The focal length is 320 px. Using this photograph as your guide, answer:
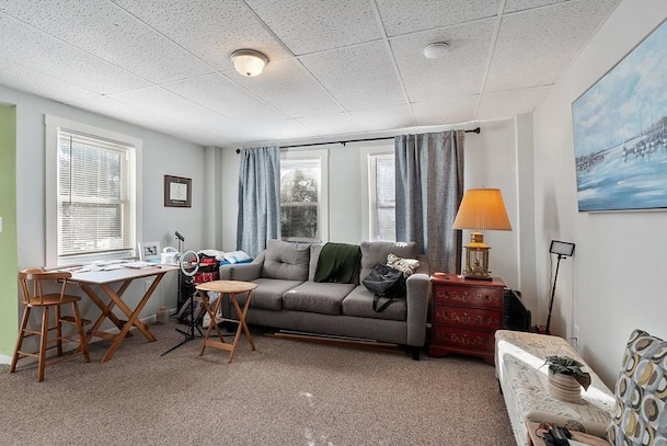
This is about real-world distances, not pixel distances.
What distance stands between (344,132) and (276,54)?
6.40ft

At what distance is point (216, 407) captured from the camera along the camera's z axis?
2.06m

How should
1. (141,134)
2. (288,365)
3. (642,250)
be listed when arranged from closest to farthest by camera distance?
(642,250) → (288,365) → (141,134)

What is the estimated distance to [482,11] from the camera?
164cm

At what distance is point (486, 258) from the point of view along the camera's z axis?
2.96 metres

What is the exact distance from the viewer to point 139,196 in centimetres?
363

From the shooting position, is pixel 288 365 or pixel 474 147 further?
pixel 474 147

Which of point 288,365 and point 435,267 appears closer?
point 288,365

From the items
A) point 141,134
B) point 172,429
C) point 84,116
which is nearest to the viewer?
point 172,429

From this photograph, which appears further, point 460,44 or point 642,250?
point 460,44

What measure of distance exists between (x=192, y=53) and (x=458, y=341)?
118 inches

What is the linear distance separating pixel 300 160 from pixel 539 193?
2779 millimetres

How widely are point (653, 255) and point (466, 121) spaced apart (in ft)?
8.00

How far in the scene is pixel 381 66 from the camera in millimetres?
2239

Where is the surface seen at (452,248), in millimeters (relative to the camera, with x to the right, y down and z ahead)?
(1299, 273, 3490)

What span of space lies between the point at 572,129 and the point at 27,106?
168 inches

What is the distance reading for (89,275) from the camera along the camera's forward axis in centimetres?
271

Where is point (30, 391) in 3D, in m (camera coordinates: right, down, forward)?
(-2.10, 1.17, 2.25)

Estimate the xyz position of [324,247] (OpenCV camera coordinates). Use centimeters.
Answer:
(-10, 28, 381)

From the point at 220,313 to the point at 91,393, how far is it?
1404 mm

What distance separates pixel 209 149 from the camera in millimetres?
4702

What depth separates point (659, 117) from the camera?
4.16 feet

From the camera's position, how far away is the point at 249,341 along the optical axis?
3055 mm
